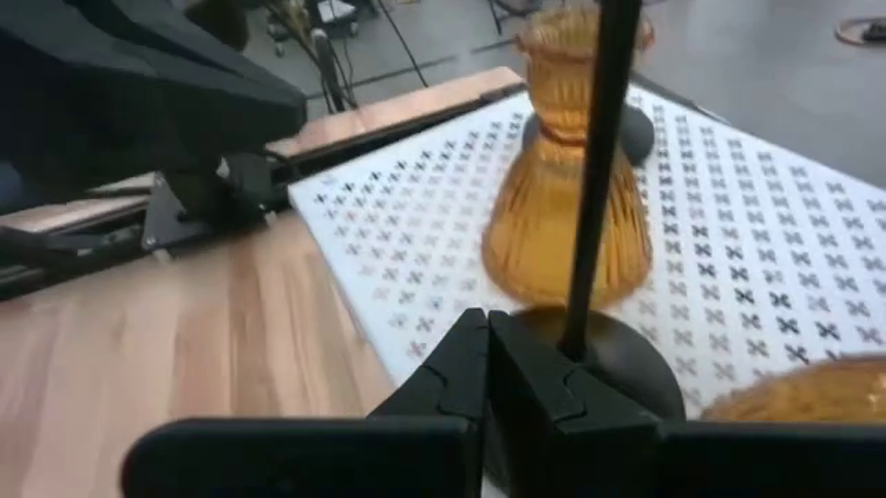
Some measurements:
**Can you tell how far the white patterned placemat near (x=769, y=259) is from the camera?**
roughly 17 cm

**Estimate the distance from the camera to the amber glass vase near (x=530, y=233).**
roughly 16 cm

